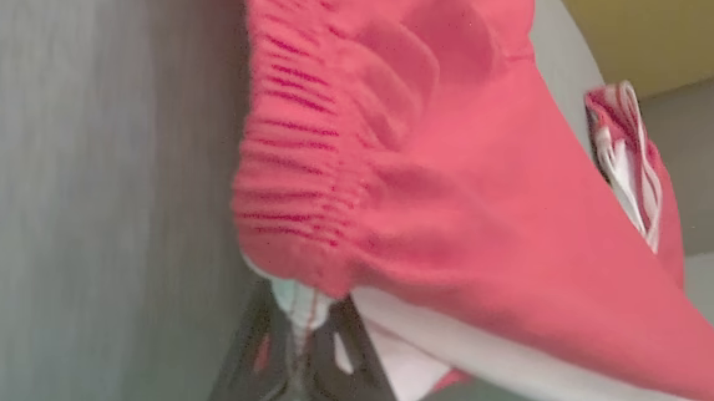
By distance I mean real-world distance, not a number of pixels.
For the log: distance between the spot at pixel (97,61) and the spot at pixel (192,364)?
75 mm
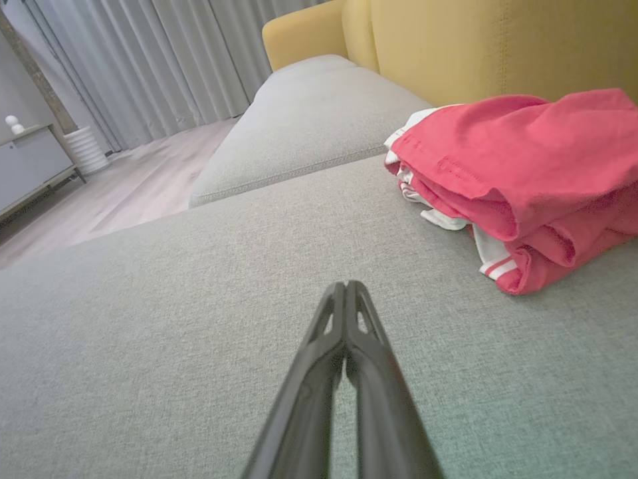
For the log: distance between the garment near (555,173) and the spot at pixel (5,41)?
3864 mm
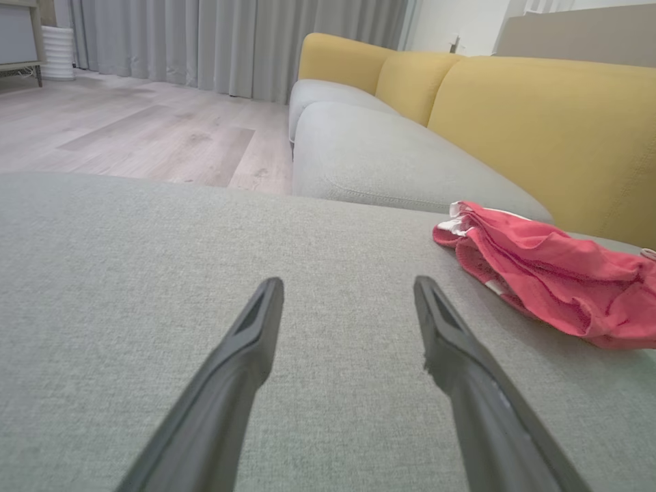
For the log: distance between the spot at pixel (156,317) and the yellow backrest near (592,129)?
917 mm
